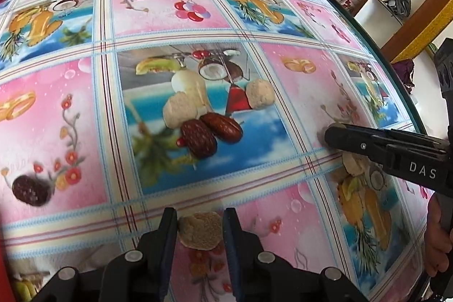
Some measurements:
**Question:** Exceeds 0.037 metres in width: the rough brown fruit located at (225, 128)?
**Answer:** no

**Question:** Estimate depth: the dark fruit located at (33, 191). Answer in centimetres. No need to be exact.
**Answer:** Maybe 11 centimetres.

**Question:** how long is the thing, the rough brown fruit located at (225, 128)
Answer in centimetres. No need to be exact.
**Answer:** around 3 centimetres

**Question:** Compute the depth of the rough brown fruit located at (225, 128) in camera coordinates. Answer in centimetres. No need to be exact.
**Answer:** It's 15 centimetres away.

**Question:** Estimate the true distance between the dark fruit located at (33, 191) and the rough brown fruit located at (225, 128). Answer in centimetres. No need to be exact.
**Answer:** Estimated: 13 centimetres.

